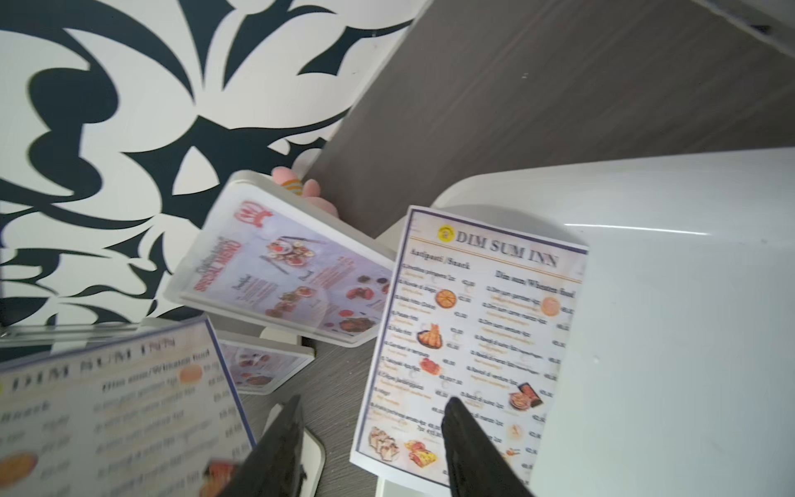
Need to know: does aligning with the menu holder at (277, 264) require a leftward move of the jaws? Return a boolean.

true

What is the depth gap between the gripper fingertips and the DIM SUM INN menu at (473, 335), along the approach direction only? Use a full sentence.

In the gripper's forward direction, the gap from the tips to the DIM SUM INN menu at (473, 335) measures 106 millimeters.

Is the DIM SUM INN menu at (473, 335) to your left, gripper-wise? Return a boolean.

false

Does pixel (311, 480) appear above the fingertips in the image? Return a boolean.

False.

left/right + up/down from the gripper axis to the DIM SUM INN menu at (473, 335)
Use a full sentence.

In gripper coordinates, pointing the fingers straight at the DIM SUM INN menu at (473, 335) calls for a shift of 70 millimeters right and 66 millimeters down.

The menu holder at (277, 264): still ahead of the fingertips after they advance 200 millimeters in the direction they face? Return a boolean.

false

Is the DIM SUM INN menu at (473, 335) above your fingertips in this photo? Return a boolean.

True.

